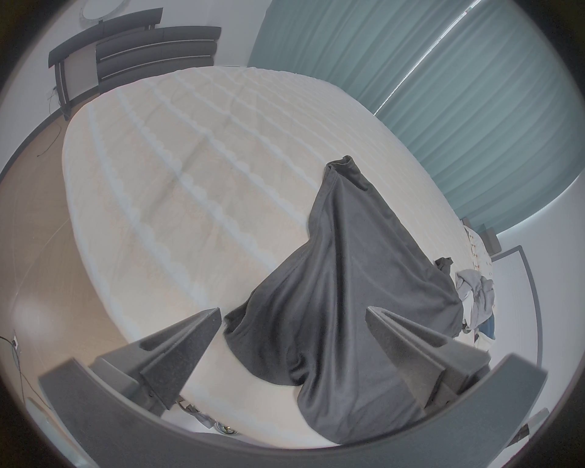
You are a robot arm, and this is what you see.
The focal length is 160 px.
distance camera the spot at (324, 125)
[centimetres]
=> 38.9 centimetres.
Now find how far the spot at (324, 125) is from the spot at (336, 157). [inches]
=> 5.8 inches.
